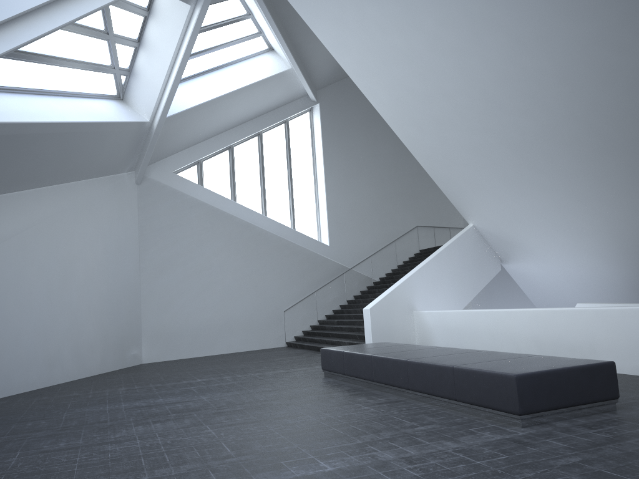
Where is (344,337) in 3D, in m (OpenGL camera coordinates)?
(0.76, -3.04, -17.09)

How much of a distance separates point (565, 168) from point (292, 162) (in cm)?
1219

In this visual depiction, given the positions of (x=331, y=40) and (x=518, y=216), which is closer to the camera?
(x=331, y=40)

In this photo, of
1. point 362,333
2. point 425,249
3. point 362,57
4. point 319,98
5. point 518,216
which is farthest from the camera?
point 425,249

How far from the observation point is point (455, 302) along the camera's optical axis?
16813 millimetres

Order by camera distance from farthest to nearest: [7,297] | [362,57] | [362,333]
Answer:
[362,333] → [362,57] → [7,297]

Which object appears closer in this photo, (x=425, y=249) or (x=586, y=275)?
(x=586, y=275)

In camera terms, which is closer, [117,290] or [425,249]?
[117,290]

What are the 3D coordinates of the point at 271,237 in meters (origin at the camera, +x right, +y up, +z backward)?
(-1.75, 0.08, -20.32)

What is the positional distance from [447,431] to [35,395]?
8.88 m

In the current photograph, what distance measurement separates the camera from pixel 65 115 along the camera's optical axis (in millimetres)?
12466

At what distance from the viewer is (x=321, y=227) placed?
22.3 metres

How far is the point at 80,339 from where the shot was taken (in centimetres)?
1394

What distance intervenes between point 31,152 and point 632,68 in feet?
37.7

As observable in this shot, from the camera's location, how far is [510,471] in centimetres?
456

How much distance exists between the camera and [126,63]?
14.9 metres

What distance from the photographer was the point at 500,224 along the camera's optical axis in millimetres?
16654

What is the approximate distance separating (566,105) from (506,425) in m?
6.43

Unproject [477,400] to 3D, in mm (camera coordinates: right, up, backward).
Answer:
(1887, -1917, -6602)

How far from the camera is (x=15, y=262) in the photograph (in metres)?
11.9

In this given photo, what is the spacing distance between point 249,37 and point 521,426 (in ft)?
51.2

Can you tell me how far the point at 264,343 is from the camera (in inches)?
770

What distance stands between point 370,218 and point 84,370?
13.2 metres
